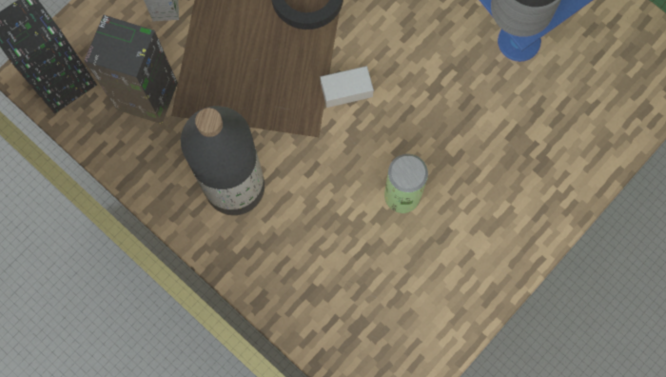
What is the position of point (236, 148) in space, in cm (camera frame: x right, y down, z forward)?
(-11.7, -4.8, 126.4)

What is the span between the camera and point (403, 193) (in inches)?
54.57

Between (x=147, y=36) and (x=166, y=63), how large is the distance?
0.104 meters

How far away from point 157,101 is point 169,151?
8.9 cm

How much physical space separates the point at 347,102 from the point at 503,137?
0.772 ft

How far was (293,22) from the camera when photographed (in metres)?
1.553

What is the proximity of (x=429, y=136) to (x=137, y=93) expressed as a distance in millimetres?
426

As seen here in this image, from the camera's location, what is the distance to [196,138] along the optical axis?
1245 mm

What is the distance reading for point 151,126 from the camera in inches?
60.52

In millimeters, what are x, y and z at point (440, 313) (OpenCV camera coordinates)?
(151, 176, 1468)

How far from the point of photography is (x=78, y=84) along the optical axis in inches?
59.46

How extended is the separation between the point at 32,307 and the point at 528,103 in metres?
1.273

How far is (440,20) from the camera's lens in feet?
5.167

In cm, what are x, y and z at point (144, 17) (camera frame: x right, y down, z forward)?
(-28.5, -25.8, 157.9)

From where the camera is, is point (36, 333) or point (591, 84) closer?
point (591, 84)

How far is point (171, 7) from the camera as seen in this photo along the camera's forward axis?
153.1 centimetres

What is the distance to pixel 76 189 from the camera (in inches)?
46.24

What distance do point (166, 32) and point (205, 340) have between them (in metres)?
0.904

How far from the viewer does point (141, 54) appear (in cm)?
134.8
